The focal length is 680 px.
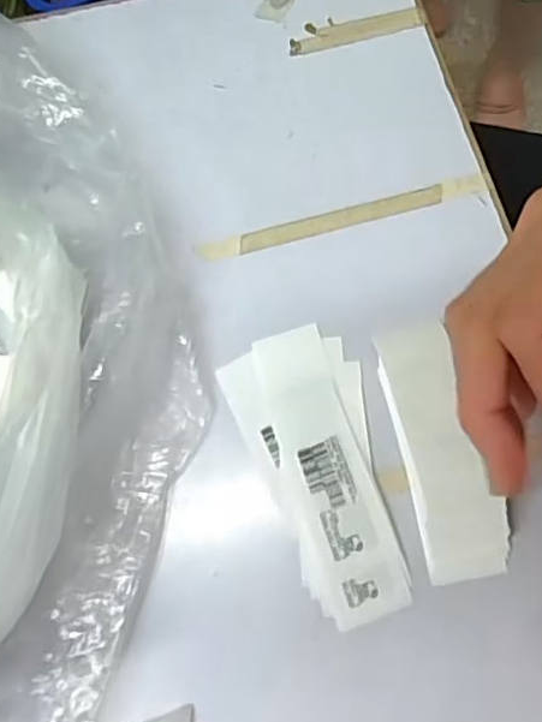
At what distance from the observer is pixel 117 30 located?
13.75 inches

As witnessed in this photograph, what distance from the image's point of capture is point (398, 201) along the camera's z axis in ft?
1.047

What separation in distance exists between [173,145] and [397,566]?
0.700 feet

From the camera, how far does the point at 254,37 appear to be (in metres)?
0.344

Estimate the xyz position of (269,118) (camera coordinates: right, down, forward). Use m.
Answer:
(-0.001, -0.126, 0.334)

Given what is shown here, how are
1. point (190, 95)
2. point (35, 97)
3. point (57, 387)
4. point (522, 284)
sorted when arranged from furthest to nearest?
point (190, 95), point (35, 97), point (57, 387), point (522, 284)

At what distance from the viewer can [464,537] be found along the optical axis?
0.919 ft

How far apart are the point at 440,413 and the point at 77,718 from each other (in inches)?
6.42

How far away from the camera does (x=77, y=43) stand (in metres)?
0.349

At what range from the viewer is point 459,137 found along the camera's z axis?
323 millimetres

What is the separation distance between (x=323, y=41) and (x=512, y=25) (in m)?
0.947

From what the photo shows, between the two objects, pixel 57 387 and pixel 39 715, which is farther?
pixel 39 715

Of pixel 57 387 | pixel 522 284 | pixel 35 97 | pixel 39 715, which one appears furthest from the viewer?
pixel 35 97

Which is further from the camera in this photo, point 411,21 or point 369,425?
point 411,21

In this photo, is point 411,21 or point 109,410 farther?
point 411,21

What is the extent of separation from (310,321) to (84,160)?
0.127 meters

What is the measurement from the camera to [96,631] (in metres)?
0.284

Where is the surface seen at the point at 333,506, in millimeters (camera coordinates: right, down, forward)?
(26, 52, 292)

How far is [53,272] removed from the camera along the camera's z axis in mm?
254

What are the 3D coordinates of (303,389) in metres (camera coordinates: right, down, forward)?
(0.015, 0.008, 0.306)

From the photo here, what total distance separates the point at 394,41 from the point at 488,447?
0.227 meters

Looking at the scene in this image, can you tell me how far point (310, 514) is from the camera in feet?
0.962

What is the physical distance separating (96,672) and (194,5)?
1.010 feet
